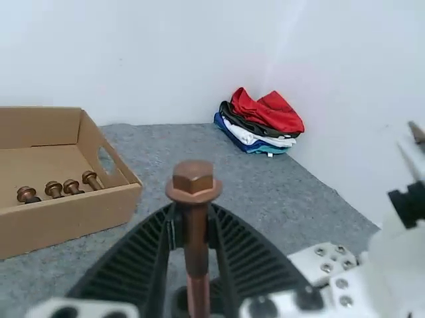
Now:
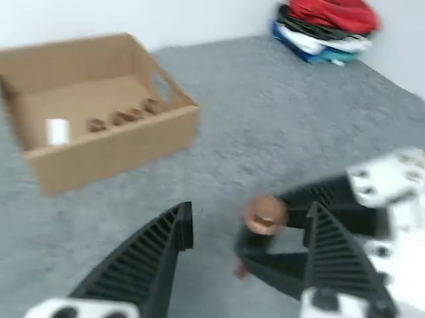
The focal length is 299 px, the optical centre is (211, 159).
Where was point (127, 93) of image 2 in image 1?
[69, 164]
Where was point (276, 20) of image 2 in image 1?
[219, 113]
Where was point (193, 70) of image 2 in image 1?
[140, 148]
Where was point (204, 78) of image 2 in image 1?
[149, 156]
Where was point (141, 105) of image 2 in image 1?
[81, 178]
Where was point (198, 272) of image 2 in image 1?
out of view
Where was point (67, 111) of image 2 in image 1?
[0, 177]
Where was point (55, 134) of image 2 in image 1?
out of view
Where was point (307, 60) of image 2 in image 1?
[244, 150]
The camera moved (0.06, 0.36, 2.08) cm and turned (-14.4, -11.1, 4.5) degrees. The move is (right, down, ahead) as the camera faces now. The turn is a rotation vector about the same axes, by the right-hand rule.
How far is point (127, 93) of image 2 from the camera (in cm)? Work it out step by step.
In image 1: (69, 164)
Lens distortion: small
Without the rotation = (69, 164) rotated by (14.4, 11.1, -4.5) degrees = (131, 98)
Parallax in y = 98 − 93 = 5 px, too small to triangulate
Depth by eye ≈ 45.4 cm
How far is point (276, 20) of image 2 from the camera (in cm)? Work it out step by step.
In image 1: (219, 113)
Lens distortion: small
Without the rotation = (219, 113) rotated by (14.4, 11.1, -4.5) degrees = (274, 26)
Parallax in y = 26 − 20 = 6 px, too small to triangulate
Depth by eye ≈ 67.6 cm
